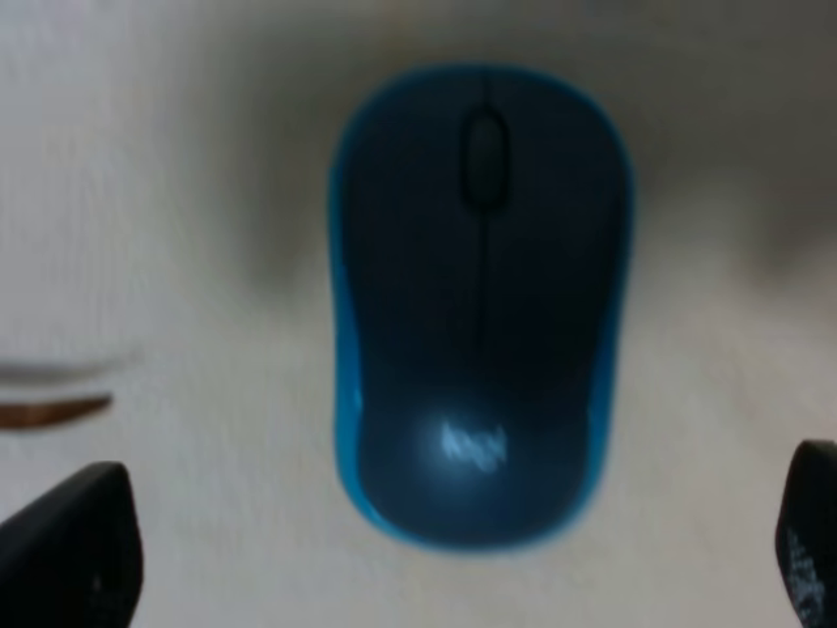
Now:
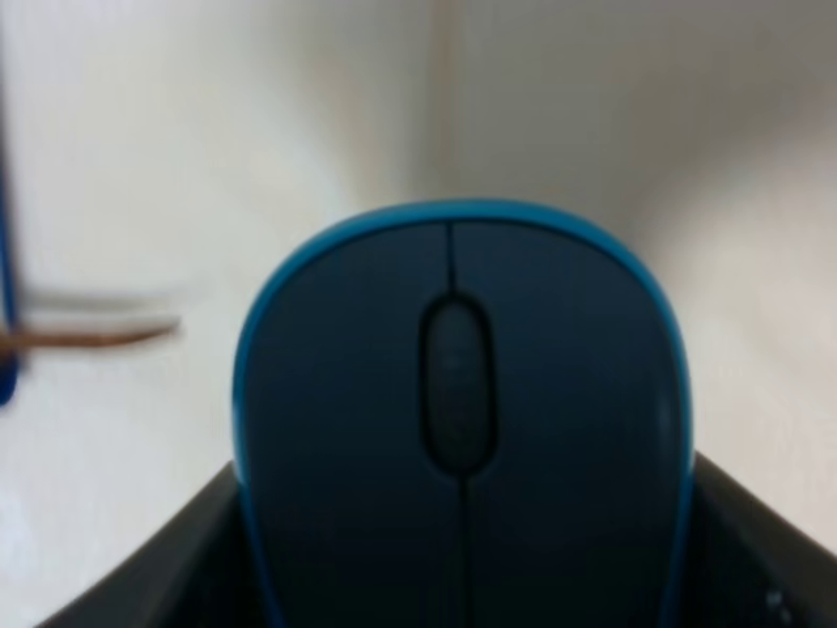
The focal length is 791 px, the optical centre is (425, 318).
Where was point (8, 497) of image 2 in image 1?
out of view
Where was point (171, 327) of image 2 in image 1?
[101, 402]
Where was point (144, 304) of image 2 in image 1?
[69, 375]
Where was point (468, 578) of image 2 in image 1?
moved
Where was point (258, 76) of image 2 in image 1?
[192, 130]
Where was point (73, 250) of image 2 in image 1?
out of view
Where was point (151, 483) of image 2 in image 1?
hidden
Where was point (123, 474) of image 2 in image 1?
hidden
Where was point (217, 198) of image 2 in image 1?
[149, 260]
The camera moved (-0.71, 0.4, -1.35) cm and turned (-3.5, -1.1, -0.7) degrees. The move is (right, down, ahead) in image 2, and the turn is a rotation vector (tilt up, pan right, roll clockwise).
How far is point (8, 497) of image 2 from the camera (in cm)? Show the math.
Same point in image 1: out of view, so can't triangulate
Depth by eye ≈ 20.3 cm
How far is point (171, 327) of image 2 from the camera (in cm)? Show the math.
Same point in image 1: (101, 402)
Lens distortion: small
Without the rotation = (101, 402) rotated by (3.5, 1.1, 0.7) degrees = (119, 349)
Disparity in x = 119 − 171 = -52 px
Pixels from centre = 119 − 425 = -306 px
Depth = (focal length × move right − pixels from centre × move ahead) ÷ disparity = (791 × (-0.71) − (-306) × (-1.35)) ÷ (-52) = (-561.61 − 413.1) ÷ (-52) = -974.71 ÷ (-52) = 18.7 cm
